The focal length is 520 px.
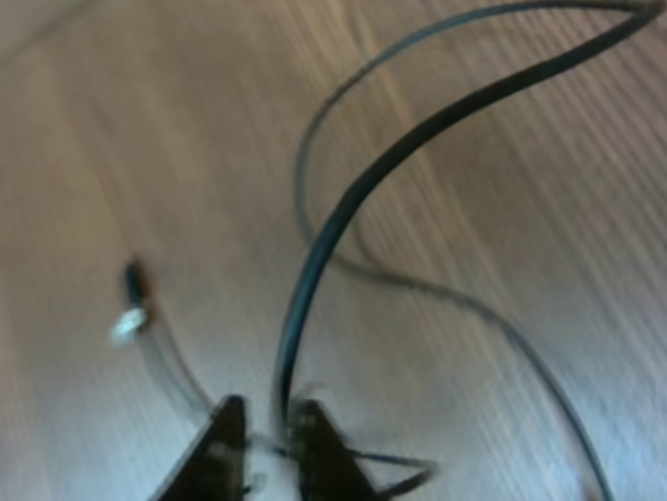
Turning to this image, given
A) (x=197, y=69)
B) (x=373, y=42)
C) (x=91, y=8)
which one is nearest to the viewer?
(x=373, y=42)

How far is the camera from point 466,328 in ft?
0.86

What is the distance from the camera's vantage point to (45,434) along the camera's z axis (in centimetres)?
30.3

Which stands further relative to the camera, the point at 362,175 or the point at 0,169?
the point at 0,169

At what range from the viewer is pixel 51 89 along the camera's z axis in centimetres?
32.7

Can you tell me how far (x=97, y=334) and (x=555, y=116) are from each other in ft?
0.92

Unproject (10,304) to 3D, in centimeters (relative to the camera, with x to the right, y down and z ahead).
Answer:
(-21.2, 3.6, 31.7)

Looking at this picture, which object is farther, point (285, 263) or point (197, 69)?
point (197, 69)

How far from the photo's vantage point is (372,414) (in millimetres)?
266

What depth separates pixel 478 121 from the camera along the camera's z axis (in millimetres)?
270

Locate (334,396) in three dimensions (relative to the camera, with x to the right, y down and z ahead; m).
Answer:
(0.000, 0.076, 0.270)

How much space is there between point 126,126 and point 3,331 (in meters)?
0.16

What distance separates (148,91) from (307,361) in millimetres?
192

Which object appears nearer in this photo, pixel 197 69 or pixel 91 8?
pixel 197 69

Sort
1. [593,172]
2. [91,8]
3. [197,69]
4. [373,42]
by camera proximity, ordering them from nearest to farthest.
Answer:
[593,172] → [373,42] → [197,69] → [91,8]

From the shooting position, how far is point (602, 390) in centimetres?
24.7

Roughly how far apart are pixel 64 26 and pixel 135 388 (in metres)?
0.25

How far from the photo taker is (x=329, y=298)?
276mm

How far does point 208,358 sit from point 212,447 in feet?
0.74

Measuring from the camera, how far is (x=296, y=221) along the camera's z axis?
0.28 meters

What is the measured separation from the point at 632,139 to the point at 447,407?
0.505ft

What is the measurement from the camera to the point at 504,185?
264 mm

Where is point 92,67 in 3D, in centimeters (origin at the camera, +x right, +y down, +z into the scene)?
(-15.8, -12.0, 32.1)
